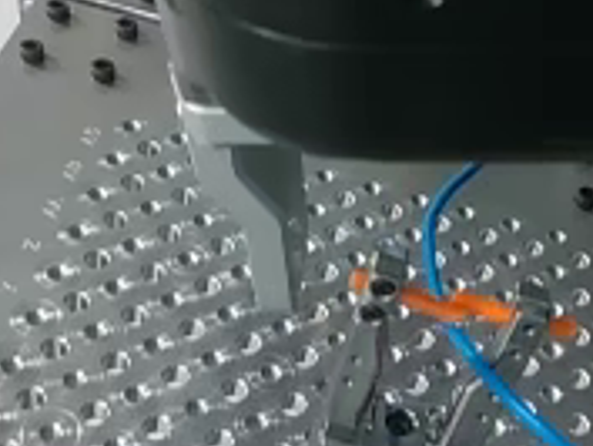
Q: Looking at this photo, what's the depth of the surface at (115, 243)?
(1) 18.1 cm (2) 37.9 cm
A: 2
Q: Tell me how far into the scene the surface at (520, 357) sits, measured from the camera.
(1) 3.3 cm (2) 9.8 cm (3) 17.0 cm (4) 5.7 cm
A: 3
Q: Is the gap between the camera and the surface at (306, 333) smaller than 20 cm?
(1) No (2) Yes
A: 1
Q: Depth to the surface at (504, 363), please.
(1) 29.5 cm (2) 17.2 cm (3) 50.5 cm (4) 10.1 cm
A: 2
